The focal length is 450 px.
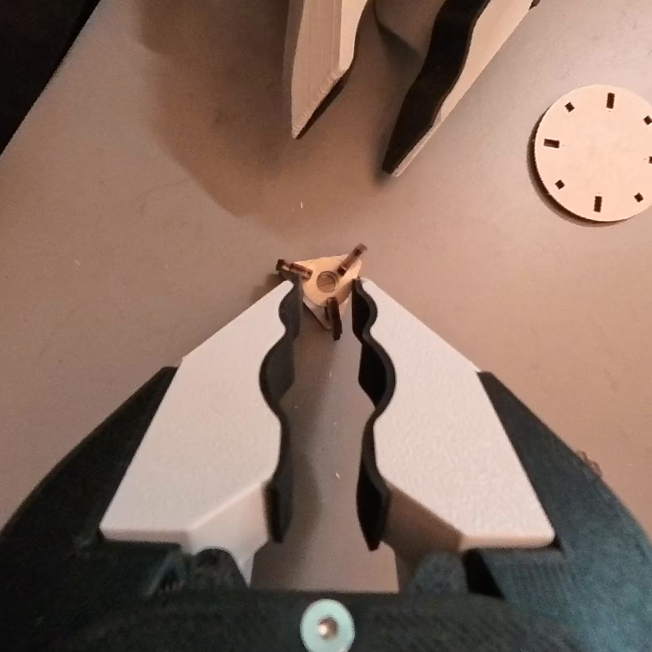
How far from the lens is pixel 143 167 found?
0.17 metres

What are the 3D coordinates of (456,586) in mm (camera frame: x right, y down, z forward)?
(17, 33, 57)

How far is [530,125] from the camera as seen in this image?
0.17m

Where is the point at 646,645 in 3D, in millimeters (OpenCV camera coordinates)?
(37, 37, 52)

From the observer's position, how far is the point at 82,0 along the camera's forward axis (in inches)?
6.43

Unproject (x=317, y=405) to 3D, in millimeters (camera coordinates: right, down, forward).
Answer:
(-3, 29, 164)

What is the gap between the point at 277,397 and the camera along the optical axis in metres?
0.11

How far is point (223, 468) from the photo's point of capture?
0.240 ft

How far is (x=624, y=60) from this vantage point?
0.566 feet

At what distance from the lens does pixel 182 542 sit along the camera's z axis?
6.3cm

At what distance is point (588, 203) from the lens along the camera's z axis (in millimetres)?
167

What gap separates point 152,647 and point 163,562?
0.49 inches

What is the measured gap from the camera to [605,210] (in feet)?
0.55
